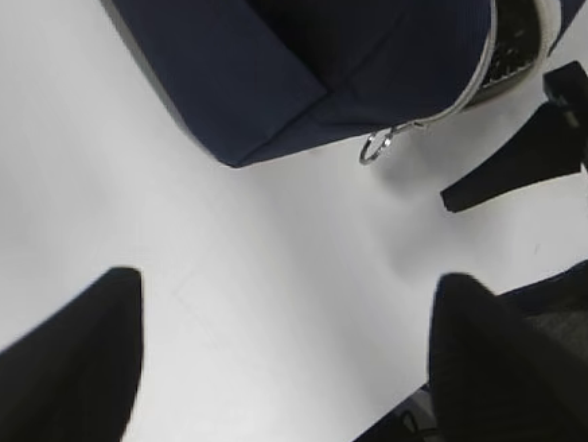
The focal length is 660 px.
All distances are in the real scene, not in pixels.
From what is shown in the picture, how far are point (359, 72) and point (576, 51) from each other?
249 millimetres

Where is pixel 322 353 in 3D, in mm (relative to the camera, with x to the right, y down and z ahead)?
(15, 69, 354)

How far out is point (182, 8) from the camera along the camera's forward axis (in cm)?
27.5

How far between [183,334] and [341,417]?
0.09m

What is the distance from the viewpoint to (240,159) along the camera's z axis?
1.074 ft

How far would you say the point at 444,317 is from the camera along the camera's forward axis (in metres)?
0.11

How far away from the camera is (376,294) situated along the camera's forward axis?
0.36 meters

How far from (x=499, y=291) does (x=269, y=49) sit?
21.7 centimetres

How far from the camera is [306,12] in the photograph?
232 millimetres

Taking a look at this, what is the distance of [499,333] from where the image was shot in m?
0.10

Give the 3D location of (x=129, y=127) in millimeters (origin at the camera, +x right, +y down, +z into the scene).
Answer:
(-83, -47, 331)

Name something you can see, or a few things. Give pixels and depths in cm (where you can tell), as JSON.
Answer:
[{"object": "lunch bag", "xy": [298, 14], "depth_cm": 23.6}, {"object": "pull ring", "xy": [377, 148]}]

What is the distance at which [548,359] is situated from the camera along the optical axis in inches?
3.55

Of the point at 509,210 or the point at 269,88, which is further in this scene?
the point at 509,210

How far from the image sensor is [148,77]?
0.34m

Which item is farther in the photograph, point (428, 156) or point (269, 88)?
point (428, 156)

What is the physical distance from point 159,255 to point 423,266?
0.481 ft
